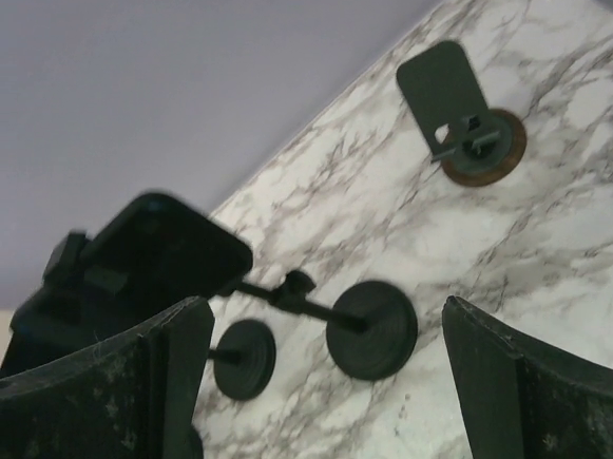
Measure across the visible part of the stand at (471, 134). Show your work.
Real size ≈ 15.2 cm
Edges: (411, 59), (504, 176)
Size in the image = √((504 - 411)² + (176 - 59)²) = 149 px
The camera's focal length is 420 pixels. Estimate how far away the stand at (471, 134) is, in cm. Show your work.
Depth = focal length × real size / size in the image = 420 × 15.2 / 149 = 42.8 cm
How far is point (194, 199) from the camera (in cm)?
71.9
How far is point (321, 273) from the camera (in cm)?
53.8
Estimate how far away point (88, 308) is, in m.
0.239
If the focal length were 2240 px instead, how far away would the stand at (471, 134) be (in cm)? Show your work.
Depth = focal length × real size / size in the image = 2240 × 15.2 / 149 = 228.5 cm
